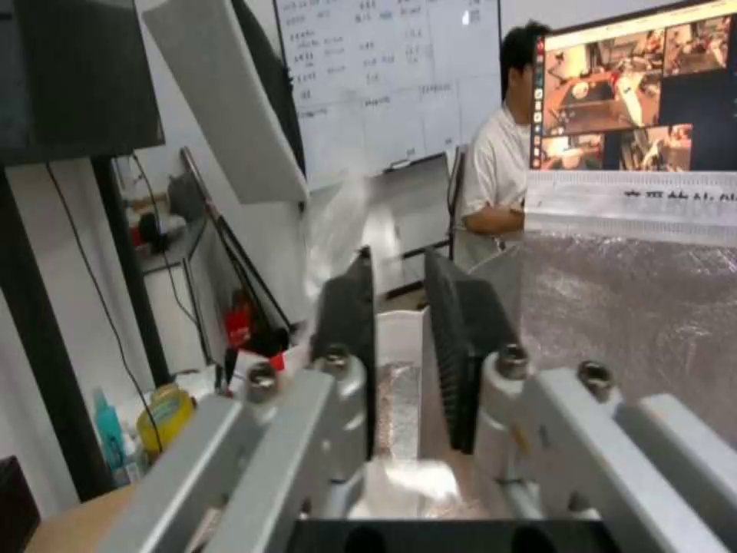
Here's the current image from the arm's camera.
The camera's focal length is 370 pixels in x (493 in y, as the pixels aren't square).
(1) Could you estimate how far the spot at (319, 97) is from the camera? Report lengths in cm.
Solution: ~247.6 cm
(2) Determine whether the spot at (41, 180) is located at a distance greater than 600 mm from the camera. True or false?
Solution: true
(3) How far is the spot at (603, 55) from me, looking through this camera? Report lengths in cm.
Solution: ~109.3 cm
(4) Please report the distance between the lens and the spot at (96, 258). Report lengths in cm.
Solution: ~107.0 cm
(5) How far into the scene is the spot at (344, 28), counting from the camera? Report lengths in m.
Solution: ~2.417 m
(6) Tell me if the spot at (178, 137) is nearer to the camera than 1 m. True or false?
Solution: false
